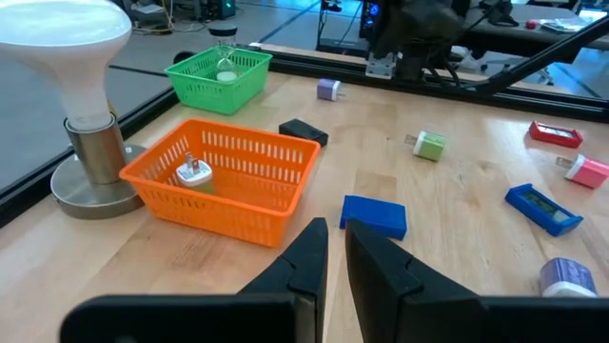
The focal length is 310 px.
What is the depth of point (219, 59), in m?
0.559
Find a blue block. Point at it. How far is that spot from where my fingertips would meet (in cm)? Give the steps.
Where the fingertips would meet: at (335, 229), depth ≈ 11.0 cm
Blue block: at (374, 214), depth ≈ 29.7 cm
Ahead = object depth − fingertip depth = 29.7 − 11.0 = 18.7 cm
Right of the fingertips ≈ 5.5 cm
Down from the fingertips ≈ 1.9 cm
Straight-line distance = √(ahead² + right² + down²) = √(18.7² + 5.5² + 1.9²) = 19.6 cm
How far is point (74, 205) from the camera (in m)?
0.278
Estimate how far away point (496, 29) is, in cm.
81.6
